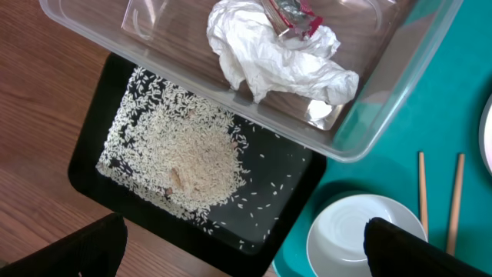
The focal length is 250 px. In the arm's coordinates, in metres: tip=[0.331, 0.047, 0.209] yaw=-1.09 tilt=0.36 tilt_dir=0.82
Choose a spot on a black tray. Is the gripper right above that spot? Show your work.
Black tray: pixel (247, 261)
Spot straight below the gripper: (268, 146)
Gap right in the image ≈ -0.024 m
Gap up in the image ≈ -0.153 m
Image right, in the arm's axes = (cos(yaw), sin(yaw)) = (cos(-1.09), sin(-1.09)) = (0.462, -0.887)
Image up, in the arm's axes = (-sin(yaw), cos(yaw)) = (0.887, 0.462)
Move = gap right · image right + gap up · image up = -0.024 · (0.462, -0.887) + (-0.153) · (0.887, 0.462) = (-0.147, -0.049) m
Target = tip + move = (0.331, 0.047) + (-0.147, -0.049) = (0.184, -0.002) m
Length of the move = √((-0.147)² + (-0.049)²) = 0.155 m
Lined up (within 0.02 m)? 0.155 ≥ 0.02, so no
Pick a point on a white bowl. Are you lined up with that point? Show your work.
White bowl: pixel (337, 258)
Spot straight below the gripper: (268, 146)
Gap right in the image ≈ 0.090 m
Gap up in the image ≈ -0.139 m
Image right, in the arm's axes = (cos(yaw), sin(yaw)) = (cos(-1.09), sin(-1.09)) = (0.462, -0.887)
Image up, in the arm's axes = (-sin(yaw), cos(yaw)) = (0.887, 0.462)
Move = gap right · image right + gap up · image up = 0.090 · (0.462, -0.887) + (-0.139) · (0.887, 0.462) = (-0.082, -0.144) m
Target = tip + move = (0.331, 0.047) + (-0.082, -0.144) = (0.249, -0.097) m
Length of the move = √((-0.082)² + (-0.144)²) = 0.166 m
Lined up (within 0.02 m)? 0.166 ≥ 0.02, so no
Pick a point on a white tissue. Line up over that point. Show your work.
White tissue: pixel (287, 65)
Spot straight below the gripper: (268, 146)
Gap right in the image ≈ 0.020 m
Gap up in the image ≈ 0.086 m
Image right, in the arm's axes = (cos(yaw), sin(yaw)) = (cos(-1.09), sin(-1.09)) = (0.462, -0.887)
Image up, in the arm's axes = (-sin(yaw), cos(yaw)) = (0.887, 0.462)
Move = gap right · image right + gap up · image up = 0.020 · (0.462, -0.887) + 0.086 · (0.887, 0.462) = (0.086, 0.022) m
Target = tip + move = (0.331, 0.047) + (0.086, 0.022) = (0.417, 0.069) m
Length of the move = √(0.086² + 0.022²) = 0.089 m
Lined up to begin with (within 0.02 m)? 0.089 ≥ 0.02, so no
